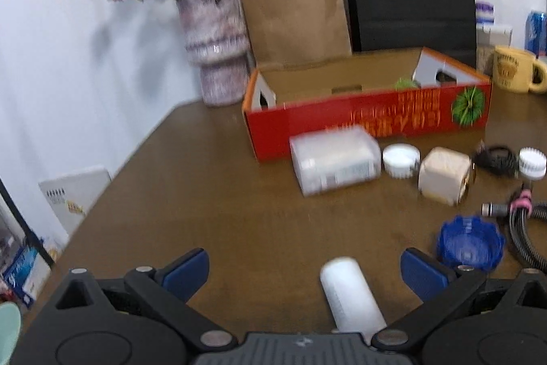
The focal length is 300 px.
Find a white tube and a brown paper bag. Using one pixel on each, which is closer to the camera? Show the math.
White tube: at (352, 305), depth ~ 16.5 cm
Brown paper bag: at (294, 11), depth ~ 53.8 cm
Depths: 16.5 < 53.8
Closer: white tube
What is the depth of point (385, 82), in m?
0.55
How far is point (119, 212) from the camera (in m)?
0.33
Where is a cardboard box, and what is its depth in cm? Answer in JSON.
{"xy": [321, 86], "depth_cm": 55.0}
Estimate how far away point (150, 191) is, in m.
0.36
